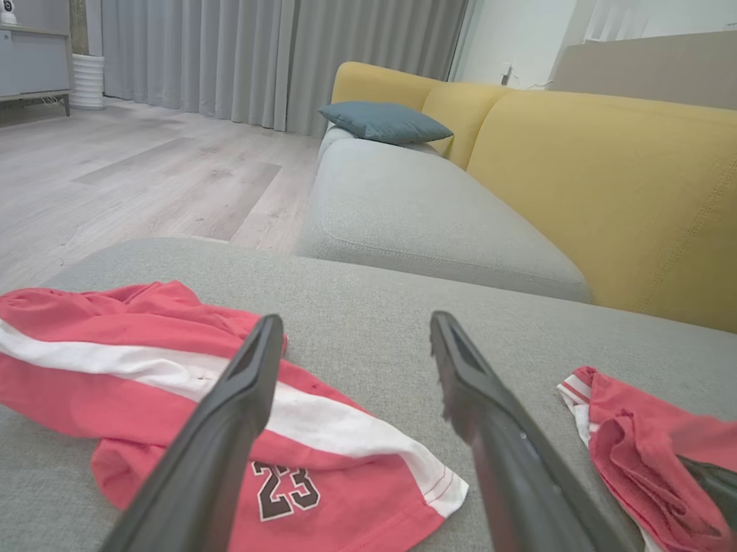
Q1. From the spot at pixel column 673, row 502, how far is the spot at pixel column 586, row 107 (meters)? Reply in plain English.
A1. Around 1.031 m.

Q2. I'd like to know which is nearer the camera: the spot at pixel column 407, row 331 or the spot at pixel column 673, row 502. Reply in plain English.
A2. It's the spot at pixel column 673, row 502.

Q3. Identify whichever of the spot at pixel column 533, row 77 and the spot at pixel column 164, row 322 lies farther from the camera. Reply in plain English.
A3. That would be the spot at pixel column 533, row 77.

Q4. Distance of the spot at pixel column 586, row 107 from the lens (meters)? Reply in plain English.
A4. The camera is 0.979 m from the spot at pixel column 586, row 107.

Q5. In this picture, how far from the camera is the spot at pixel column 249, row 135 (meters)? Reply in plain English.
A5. The spot at pixel column 249, row 135 sits about 3.089 m away.

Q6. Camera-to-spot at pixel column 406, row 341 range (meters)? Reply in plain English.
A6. Estimated at 0.336 m.

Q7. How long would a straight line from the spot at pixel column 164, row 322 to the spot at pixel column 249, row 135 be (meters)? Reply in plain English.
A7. roughly 3.224 m

